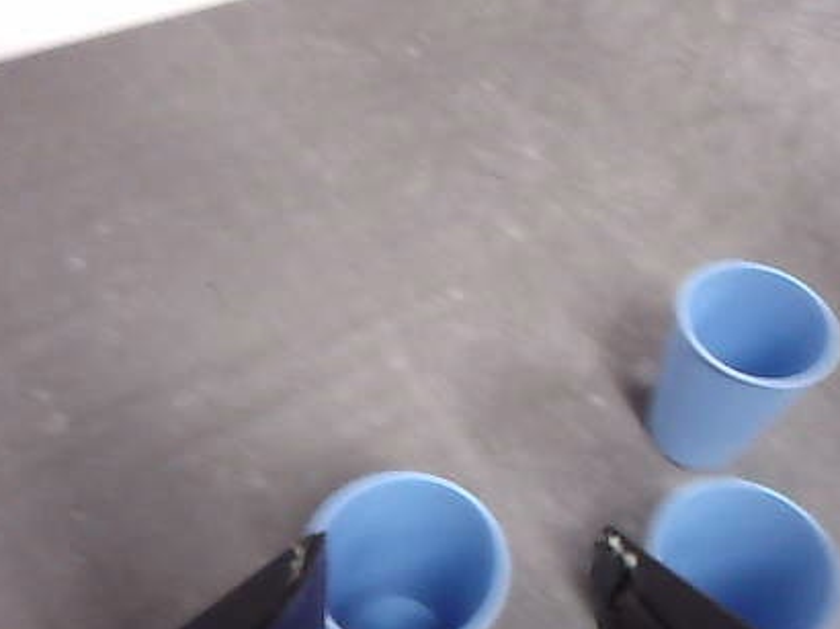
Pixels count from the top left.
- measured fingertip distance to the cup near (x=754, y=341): 428 millimetres.
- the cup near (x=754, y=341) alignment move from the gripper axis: Right: 165 millimetres, then down: 95 millimetres.
